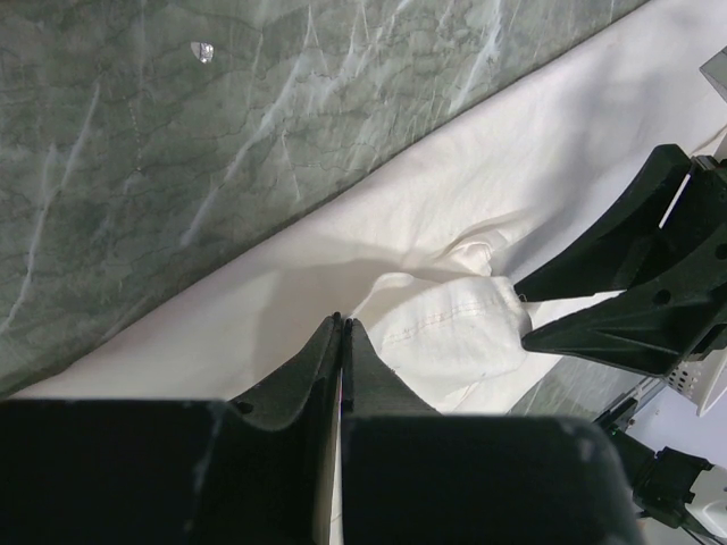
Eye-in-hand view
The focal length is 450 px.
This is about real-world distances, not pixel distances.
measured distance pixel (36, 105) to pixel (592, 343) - 10.7 inches
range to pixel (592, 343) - 9.9 inches
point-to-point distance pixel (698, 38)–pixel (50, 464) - 18.9 inches
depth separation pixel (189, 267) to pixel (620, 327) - 2.8 inches
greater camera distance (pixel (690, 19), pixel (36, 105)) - pixel (690, 19)
